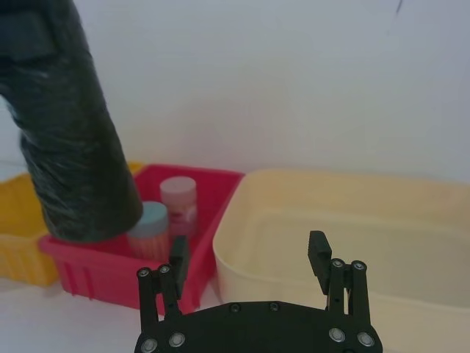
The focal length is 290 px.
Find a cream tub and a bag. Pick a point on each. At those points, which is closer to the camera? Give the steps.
Cream tub: pixel (345, 221), depth ≈ 46.1 cm
Bag: pixel (74, 140), depth ≈ 15.3 cm
Comparison: 15.3 < 46.1
Answer: bag
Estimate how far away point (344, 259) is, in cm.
38.2
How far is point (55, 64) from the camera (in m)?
0.135
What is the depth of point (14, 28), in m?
0.124
